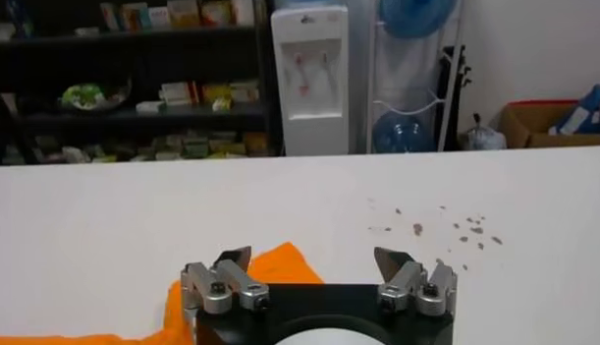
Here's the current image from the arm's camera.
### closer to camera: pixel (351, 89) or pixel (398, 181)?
Pixel (398, 181)

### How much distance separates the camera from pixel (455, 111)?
Approximately 5.3 feet

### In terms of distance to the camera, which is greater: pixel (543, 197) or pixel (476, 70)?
Pixel (476, 70)

